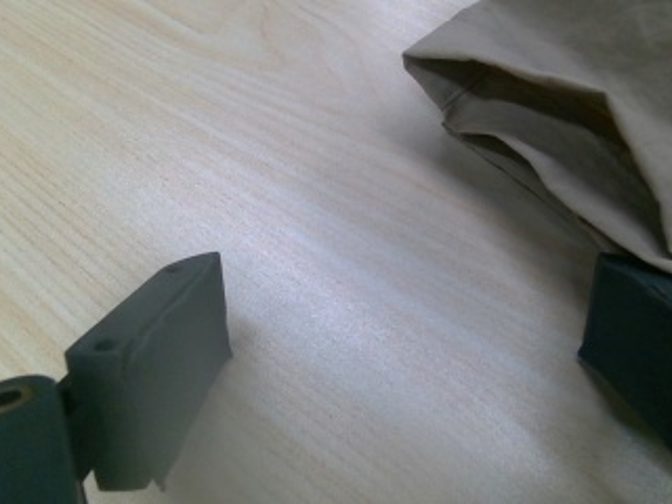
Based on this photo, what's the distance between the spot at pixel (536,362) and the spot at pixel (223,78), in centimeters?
12.3cm
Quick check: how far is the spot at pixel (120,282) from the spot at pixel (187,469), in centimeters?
4.8cm
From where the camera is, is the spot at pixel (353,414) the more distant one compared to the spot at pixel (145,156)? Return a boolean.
false
